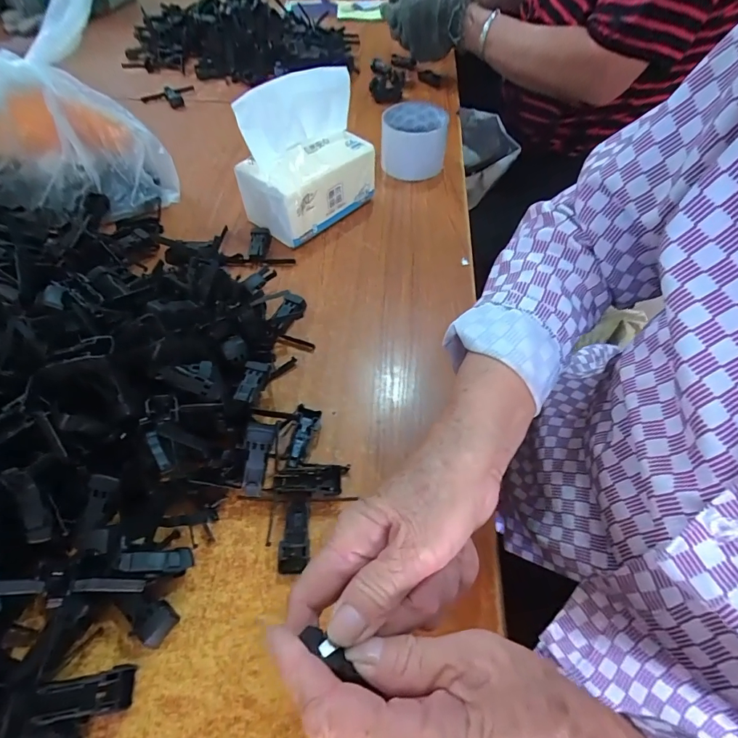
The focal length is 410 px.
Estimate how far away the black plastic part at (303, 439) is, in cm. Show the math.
Edges: (307, 408), (294, 466)
True size ≈ 4.7 cm
Size in the image = √((307 − 294)² + (466 − 408)²) = 59 px
Depth = focal length × true size ÷ size in the image = 410 × 4.7 ÷ 59 = 32.7 cm
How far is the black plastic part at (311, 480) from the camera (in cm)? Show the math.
Edges: (273, 478), (341, 481)
True size ≈ 5.0 cm
Size in the image = √((341 − 273)² + (481 − 478)²) = 68 px
Depth = focal length × true size ÷ size in the image = 410 × 5.0 ÷ 68 = 30.1 cm
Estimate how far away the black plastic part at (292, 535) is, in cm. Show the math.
Edges: (293, 496), (293, 575)
True size ≈ 5.4 cm
Size in the image = 575 − 496 = 79 px
Depth = focal length × true size ÷ size in the image = 410 × 5.4 ÷ 79 = 28.0 cm
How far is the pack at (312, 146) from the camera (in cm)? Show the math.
Edges: (302, 70), (302, 245)
True size ≈ 19.5 cm
Size in the image = 245 − 70 = 175 px
Depth = focal length × true size ÷ size in the image = 410 × 19.5 ÷ 175 = 45.7 cm
